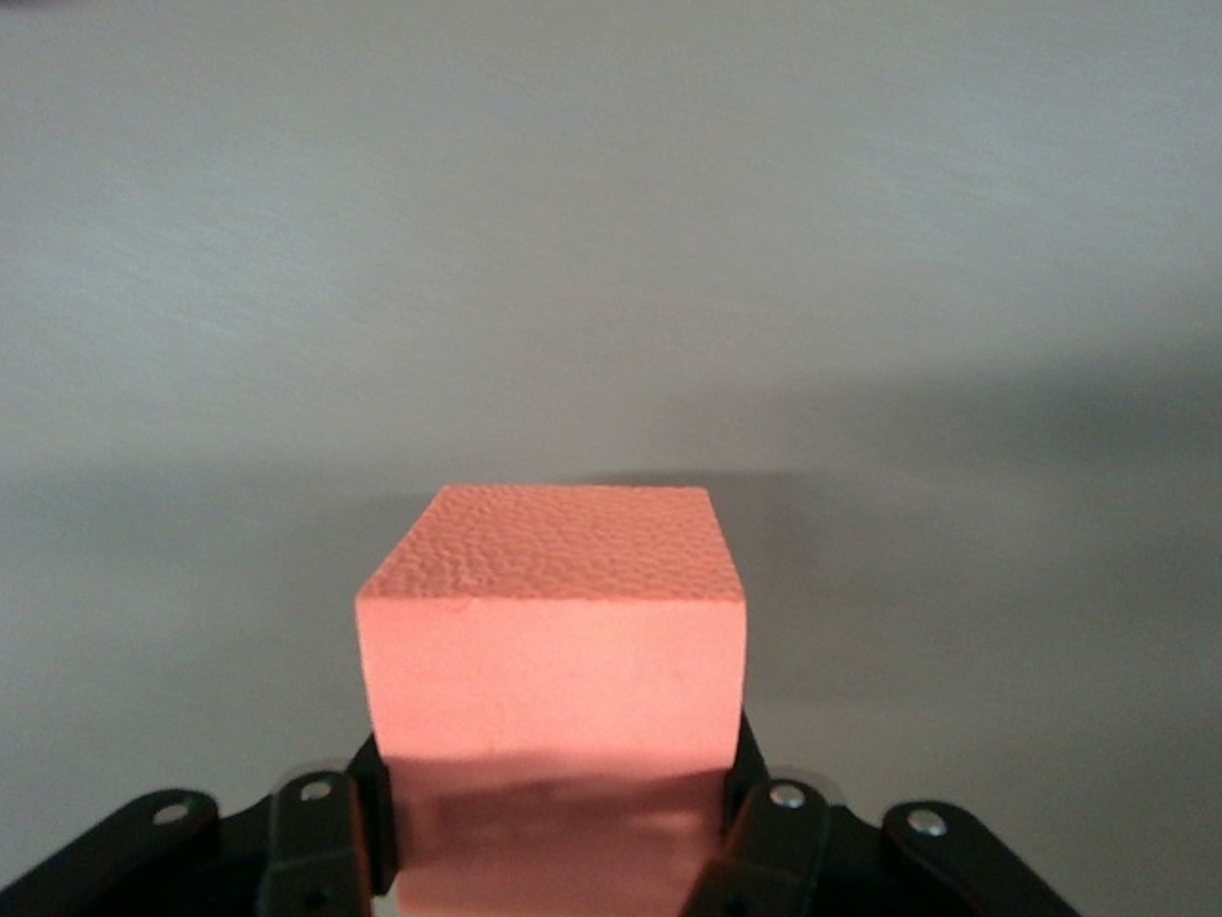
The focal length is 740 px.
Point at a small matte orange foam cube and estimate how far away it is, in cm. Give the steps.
Pixel: (554, 631)
Opposite edges: (369, 701), (741, 701)
Apparent size = 741 - 369 = 372 px
Physical size ≈ 5.9 cm
Depth = focal length · physical size / apparent size = 740 · 5.9 / 372 = 11.7 cm
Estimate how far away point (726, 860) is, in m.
0.092
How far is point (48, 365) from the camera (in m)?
0.215
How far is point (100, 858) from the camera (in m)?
0.096
